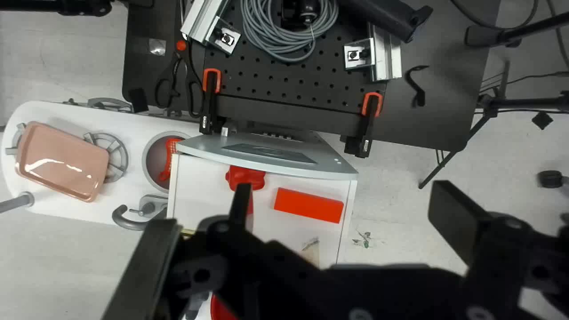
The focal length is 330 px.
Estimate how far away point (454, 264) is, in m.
1.334
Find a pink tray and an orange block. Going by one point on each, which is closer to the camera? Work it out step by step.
Pink tray: pixel (62, 162), depth ≈ 81.5 cm
Orange block: pixel (309, 205), depth ≈ 43.8 cm
Comparison: 43.8 < 81.5
Answer: orange block
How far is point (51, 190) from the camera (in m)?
0.854
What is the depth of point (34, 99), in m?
1.252
